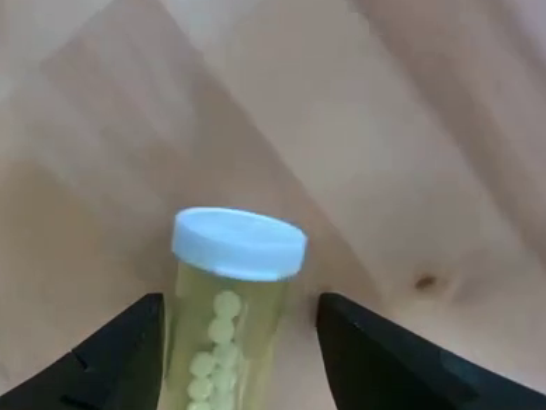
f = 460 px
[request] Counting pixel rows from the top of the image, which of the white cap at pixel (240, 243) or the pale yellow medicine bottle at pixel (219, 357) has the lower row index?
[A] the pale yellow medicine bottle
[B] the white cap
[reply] B
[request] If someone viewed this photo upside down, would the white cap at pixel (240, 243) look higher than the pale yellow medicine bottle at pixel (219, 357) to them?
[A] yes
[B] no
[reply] B
